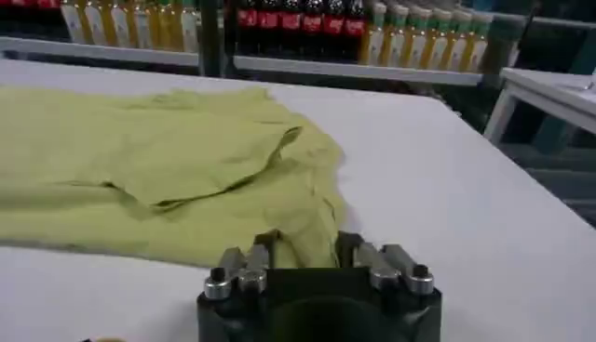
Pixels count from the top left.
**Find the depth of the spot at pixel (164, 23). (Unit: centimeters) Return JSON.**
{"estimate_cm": 95.2}

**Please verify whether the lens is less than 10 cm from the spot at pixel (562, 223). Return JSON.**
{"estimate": false}

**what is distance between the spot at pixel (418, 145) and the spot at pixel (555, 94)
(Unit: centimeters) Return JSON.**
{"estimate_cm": 66.3}

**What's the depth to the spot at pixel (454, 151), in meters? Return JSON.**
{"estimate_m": 0.347}

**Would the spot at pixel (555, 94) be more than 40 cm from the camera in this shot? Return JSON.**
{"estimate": true}

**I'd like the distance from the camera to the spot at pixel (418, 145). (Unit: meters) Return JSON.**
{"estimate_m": 0.348}

